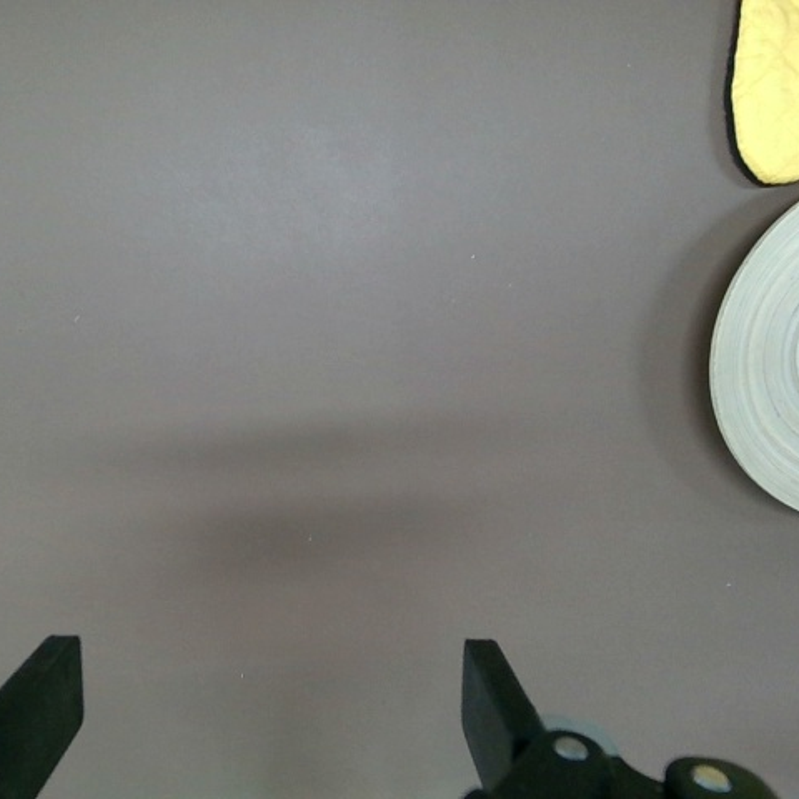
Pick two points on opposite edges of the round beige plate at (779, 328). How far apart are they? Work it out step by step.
Real size ≈ 22.8 cm
Edge pixels: (777, 222), (777, 498)
Size in the image = 498 - 222 = 276 px
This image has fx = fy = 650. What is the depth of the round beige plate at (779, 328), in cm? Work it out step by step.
Distance from the camera = focal length * real size / size in the image = 650 * 22.8 / 276 = 53.7 cm
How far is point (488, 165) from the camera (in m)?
0.52
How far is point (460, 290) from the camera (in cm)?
54.0
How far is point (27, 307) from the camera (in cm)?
54.3
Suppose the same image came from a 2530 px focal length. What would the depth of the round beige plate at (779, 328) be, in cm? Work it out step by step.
Distance from the camera = focal length * real size / size in the image = 2530 * 22.8 / 276 = 209.0 cm
